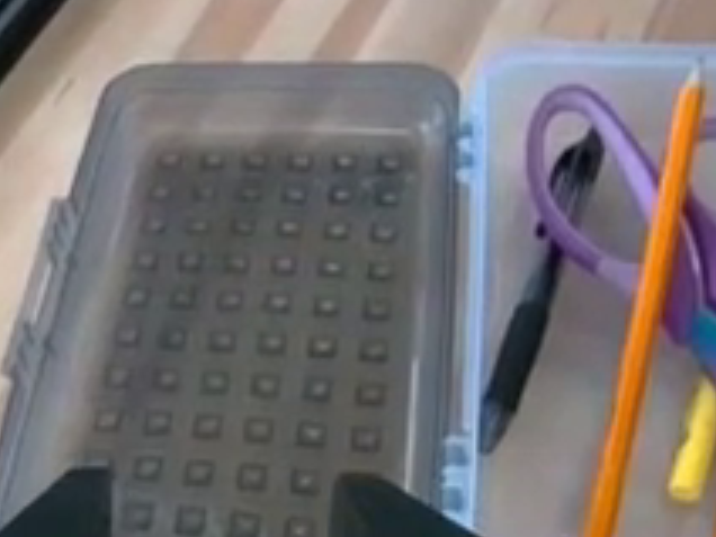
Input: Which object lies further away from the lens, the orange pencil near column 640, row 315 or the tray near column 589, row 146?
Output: The tray.
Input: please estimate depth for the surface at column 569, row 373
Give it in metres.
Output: Approx. 0.366 metres.
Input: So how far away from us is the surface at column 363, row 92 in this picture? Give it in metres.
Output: Approx. 0.445 metres.
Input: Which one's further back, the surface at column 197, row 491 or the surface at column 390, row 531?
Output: The surface at column 197, row 491.
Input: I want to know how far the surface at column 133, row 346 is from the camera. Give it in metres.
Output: Approx. 0.373 metres.
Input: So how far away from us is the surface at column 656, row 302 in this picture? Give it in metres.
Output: Approx. 0.350 metres.
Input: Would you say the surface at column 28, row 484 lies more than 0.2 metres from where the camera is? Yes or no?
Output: Yes.
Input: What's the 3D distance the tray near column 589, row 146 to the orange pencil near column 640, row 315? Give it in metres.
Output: Approx. 0.091 metres.
